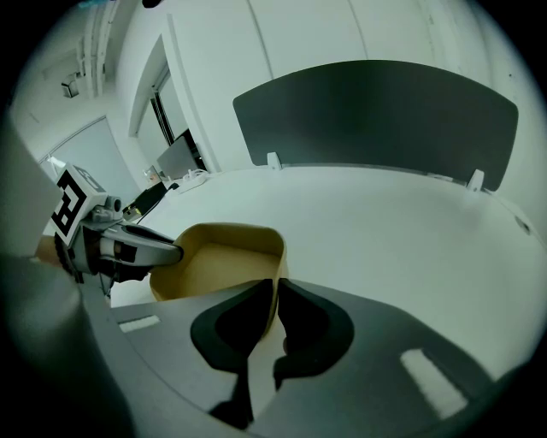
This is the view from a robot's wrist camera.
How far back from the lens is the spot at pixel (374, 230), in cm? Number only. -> 15
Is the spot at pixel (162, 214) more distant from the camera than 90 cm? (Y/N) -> N.
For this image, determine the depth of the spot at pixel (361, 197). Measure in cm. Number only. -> 21
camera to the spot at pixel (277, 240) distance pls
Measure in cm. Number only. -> 14
